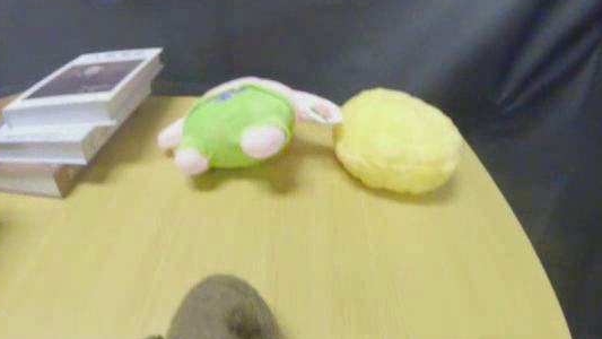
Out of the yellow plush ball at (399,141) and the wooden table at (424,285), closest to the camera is the wooden table.
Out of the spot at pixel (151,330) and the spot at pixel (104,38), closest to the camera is the spot at pixel (151,330).
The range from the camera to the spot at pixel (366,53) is 29.7 in.
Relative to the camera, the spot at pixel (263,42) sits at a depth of 30.0 in.
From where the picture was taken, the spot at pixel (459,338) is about 11.3 in away.
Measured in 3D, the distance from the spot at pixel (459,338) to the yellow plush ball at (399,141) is 10.0 in.
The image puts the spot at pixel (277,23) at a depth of 28.9 in.
